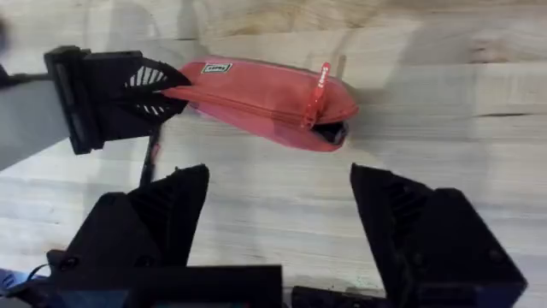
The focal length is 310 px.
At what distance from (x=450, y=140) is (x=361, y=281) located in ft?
0.792

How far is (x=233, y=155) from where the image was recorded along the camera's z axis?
46.2 centimetres

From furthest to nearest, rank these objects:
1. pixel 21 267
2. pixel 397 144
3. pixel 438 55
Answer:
1. pixel 21 267
2. pixel 397 144
3. pixel 438 55

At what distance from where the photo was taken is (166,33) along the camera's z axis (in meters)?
0.434

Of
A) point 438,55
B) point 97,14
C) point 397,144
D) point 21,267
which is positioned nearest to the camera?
point 438,55

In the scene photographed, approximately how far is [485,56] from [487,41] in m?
0.015

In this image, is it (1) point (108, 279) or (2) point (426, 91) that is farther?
(2) point (426, 91)

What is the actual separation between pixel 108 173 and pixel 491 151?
22.36 inches

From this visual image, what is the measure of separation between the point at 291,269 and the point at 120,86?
0.359 m

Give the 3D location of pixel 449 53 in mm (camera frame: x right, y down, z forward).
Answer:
(195, -108, 353)

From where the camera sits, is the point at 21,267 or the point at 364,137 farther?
the point at 21,267

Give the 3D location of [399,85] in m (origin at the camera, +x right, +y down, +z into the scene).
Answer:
(0.147, -0.077, 0.376)

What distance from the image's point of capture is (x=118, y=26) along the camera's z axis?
450mm

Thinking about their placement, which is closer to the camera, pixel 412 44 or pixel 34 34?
pixel 412 44

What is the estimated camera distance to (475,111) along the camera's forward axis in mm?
362

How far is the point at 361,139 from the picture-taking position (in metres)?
0.406

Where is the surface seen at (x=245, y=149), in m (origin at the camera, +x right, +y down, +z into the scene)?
(-0.046, 0.000, 0.454)

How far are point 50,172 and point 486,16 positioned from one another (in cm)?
70.4

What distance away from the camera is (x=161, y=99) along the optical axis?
0.353 m

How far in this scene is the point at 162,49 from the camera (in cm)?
44.2

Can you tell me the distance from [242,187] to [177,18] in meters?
0.255

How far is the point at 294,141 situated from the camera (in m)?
0.352

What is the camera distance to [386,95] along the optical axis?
383 mm
